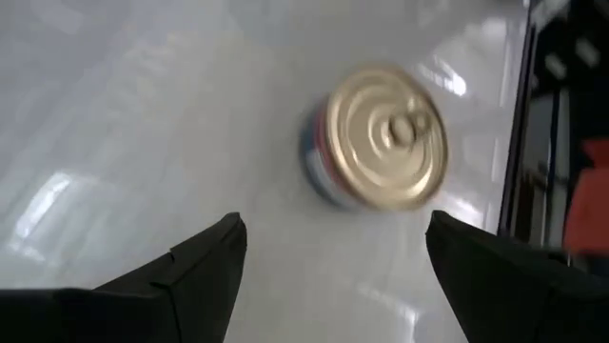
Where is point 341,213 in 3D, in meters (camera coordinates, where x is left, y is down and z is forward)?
(-0.022, 0.025, 0.197)

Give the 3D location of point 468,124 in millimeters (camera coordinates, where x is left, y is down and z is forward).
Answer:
(-142, -44, 269)

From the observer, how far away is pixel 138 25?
6.41 inches

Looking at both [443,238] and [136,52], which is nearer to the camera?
[443,238]

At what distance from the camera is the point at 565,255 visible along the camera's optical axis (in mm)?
249

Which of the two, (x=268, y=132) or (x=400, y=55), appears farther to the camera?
(x=400, y=55)

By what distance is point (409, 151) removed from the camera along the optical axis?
0.177 m

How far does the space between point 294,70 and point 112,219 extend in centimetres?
13.4

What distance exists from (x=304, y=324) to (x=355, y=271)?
0.147ft

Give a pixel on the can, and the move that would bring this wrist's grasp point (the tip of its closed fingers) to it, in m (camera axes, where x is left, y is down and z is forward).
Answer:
(382, 138), offset (-0.031, -0.039, 0.061)

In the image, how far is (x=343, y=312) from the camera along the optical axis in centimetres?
18.6

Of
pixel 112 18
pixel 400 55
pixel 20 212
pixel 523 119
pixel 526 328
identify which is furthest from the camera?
pixel 523 119

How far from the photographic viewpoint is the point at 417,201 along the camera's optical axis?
17.2cm

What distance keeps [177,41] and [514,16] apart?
1.180ft

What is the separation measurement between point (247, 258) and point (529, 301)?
0.433 feet

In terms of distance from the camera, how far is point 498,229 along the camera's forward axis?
0.261 meters

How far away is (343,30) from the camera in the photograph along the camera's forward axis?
0.226 meters

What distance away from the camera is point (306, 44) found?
20.9cm
